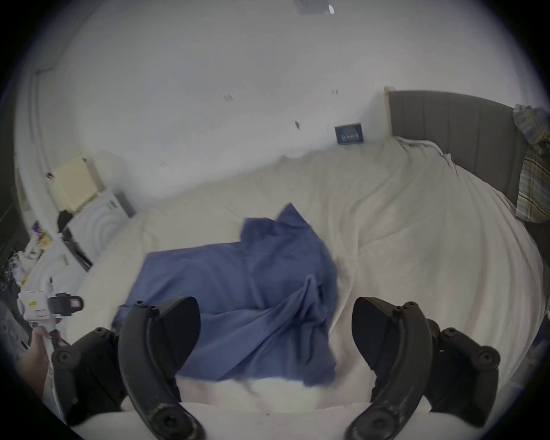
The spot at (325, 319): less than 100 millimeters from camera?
no
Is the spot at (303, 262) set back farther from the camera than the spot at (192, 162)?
no
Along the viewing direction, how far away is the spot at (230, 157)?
1022 millimeters
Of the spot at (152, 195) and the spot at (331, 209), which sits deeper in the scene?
the spot at (152, 195)
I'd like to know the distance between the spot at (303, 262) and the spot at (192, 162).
1070 millimeters
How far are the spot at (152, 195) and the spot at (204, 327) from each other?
1380 millimeters
